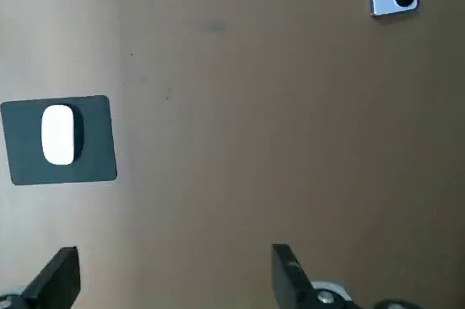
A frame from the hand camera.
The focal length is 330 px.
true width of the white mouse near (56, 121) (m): 0.061
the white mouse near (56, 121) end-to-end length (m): 0.109
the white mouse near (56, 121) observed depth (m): 0.593
